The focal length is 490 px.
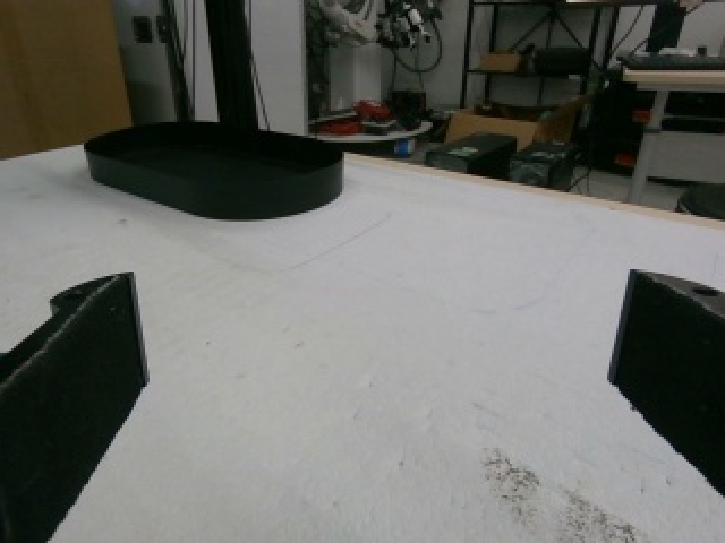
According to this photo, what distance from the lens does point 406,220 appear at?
376mm

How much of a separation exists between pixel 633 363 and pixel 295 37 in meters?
2.643

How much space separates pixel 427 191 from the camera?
1.432 ft

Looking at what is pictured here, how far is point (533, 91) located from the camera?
300.9 cm

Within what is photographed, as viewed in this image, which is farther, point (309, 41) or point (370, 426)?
point (309, 41)

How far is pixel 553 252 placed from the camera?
325mm

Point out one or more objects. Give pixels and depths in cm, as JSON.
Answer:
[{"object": "tray", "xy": [211, 170], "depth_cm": 49.1}]

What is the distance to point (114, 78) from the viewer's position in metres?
1.769

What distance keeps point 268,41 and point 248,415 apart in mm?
2475

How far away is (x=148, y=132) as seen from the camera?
1.820 ft

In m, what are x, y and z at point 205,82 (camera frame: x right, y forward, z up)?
(-0.534, 1.623, 0.640)

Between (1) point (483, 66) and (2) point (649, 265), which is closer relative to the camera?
(2) point (649, 265)

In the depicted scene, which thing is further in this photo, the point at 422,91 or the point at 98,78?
the point at 422,91

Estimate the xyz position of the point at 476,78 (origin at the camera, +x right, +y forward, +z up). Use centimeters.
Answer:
(71.7, 317.7, 122.7)

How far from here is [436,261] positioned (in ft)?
1.030

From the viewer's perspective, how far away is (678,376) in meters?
0.084

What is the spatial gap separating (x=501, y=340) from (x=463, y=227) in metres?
0.140

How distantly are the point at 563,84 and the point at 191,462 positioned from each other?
10.433 feet
